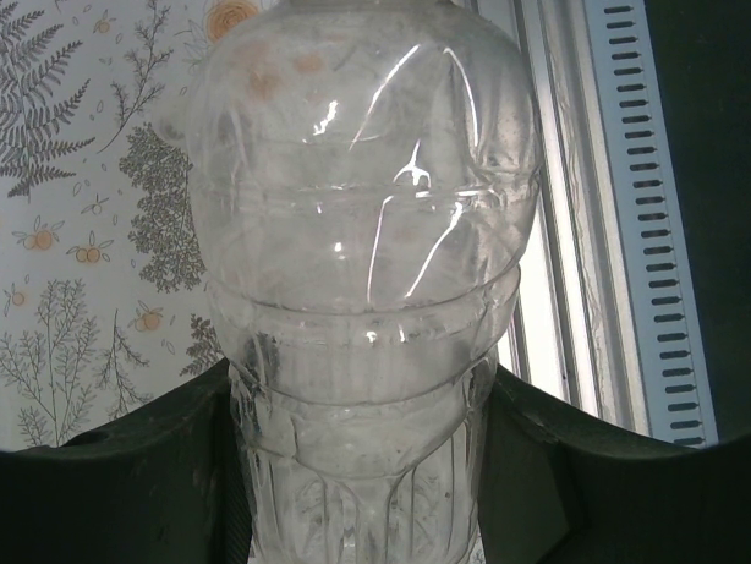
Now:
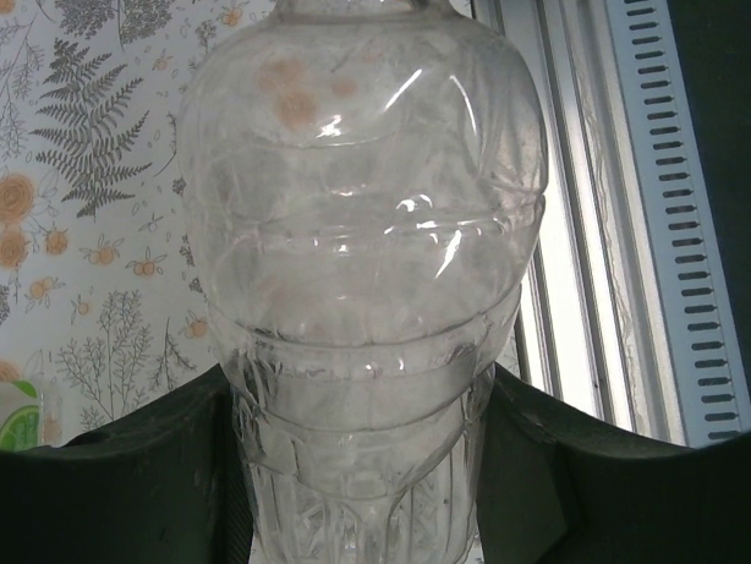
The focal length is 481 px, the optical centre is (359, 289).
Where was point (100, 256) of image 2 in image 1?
[37, 240]
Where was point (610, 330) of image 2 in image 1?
[580, 323]
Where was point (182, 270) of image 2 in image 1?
[132, 258]
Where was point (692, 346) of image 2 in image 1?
[658, 338]
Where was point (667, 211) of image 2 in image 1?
[637, 201]
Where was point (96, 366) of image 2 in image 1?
[34, 362]
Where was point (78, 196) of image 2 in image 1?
[9, 173]
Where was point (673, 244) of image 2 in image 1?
[642, 235]
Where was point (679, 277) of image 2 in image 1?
[647, 268]
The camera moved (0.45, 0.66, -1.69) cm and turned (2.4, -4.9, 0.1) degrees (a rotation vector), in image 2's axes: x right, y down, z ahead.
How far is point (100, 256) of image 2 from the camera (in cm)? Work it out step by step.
Match in image 1: (37, 240)
Lens distortion: small
Without the rotation = (37, 240) rotated by (-2.4, 4.9, -0.1) degrees = (94, 263)
Parallax in y = 263 - 256 = 7 px, too small to triangulate
Depth ≈ 35.9 cm
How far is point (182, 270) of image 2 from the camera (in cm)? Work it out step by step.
Match in image 1: (132, 258)
Lens distortion: small
Without the rotation = (132, 258) rotated by (-2.4, 4.9, -0.1) degrees = (181, 279)
Parallax in y = 279 - 270 = 9 px, too small to triangulate
Depth ≈ 34.9 cm
